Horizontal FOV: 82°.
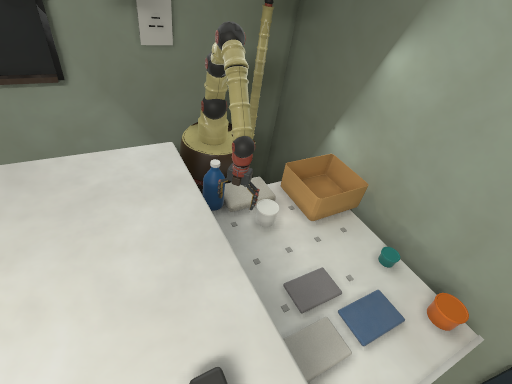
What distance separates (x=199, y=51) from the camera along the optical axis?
1.644 metres

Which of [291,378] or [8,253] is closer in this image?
[291,378]

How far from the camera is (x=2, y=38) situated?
3.926ft

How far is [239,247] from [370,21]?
3.928 ft

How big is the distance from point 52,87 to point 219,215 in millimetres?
1029

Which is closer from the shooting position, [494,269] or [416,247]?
[494,269]

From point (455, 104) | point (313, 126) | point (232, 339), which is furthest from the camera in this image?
point (313, 126)

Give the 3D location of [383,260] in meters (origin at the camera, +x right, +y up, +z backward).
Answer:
(0.551, -0.296, -1.263)

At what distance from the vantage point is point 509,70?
95.5 centimetres

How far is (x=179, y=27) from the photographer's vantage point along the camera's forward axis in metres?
1.520

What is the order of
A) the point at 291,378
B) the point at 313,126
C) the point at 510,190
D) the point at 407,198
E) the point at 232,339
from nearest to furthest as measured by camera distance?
the point at 291,378, the point at 232,339, the point at 510,190, the point at 407,198, the point at 313,126

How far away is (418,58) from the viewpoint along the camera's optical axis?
120.2cm

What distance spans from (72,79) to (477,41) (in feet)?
5.673

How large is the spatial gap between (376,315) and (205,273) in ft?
2.240

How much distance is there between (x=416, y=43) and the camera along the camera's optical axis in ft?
3.923

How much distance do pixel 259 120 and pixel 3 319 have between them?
1817mm

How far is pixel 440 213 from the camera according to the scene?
1259 millimetres

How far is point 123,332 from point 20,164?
76.1cm

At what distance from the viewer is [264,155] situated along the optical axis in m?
2.417

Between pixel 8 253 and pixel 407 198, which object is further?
pixel 407 198

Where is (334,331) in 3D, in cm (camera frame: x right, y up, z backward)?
(27.0, -47.9, -100.3)

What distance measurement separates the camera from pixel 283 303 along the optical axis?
1.075m

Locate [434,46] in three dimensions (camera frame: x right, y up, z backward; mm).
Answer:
(696, 567, -1139)
